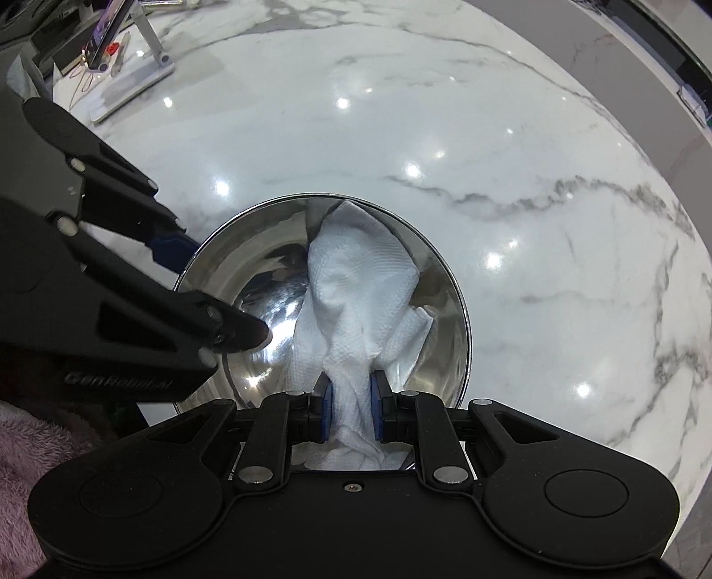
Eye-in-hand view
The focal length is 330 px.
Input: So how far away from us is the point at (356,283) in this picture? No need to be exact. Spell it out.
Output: fifteen centimetres
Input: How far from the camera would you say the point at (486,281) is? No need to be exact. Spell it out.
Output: twenty-five centimetres
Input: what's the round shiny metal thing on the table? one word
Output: Bowl
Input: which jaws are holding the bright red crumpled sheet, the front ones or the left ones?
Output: The front jaws are holding it, but the crumpled sheet is white, not red.
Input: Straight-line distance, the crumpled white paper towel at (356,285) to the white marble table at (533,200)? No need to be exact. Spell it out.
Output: twenty-three centimetres
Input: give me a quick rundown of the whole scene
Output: A black gripper at the bottom holds a crumpled white paper towel or cloth over a shiny metal bowl, and a second black gripper reaches in from the left. The bowl sits on a glossy marble-look table with grey veins and light reflections. There's fuzzy pink fabric at the lower left and a white stand with some small items at the top left.
